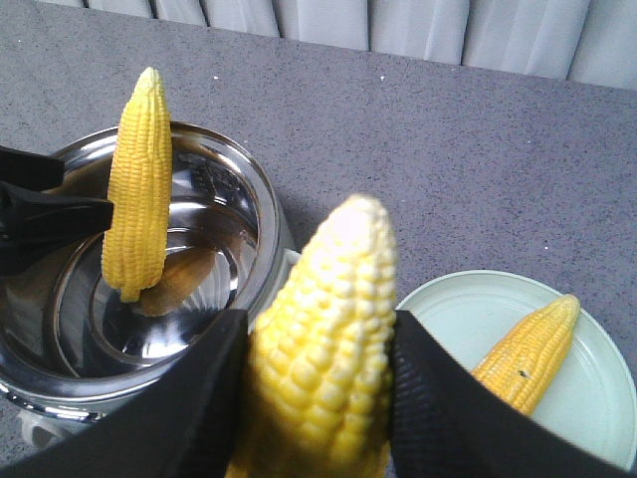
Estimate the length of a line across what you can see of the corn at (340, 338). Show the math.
Physical size: about 3.0 cm
Edge pixels: (251, 333), (390, 341)
Size in pixels = sqrt((390 - 251)^2 + (341 - 333)^2) = 139 px
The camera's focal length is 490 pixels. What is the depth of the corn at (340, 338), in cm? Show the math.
Distance from the camera = focal length * physical size / size in pixels = 490 * 3.0 / 139 = 10.6 cm
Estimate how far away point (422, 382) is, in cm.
8.6
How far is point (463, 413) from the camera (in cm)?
7.5
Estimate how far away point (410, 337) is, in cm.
10.1
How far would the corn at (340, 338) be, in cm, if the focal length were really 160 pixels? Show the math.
Distance from the camera = focal length * physical size / size in pixels = 160 * 3.0 / 139 = 3.5 cm
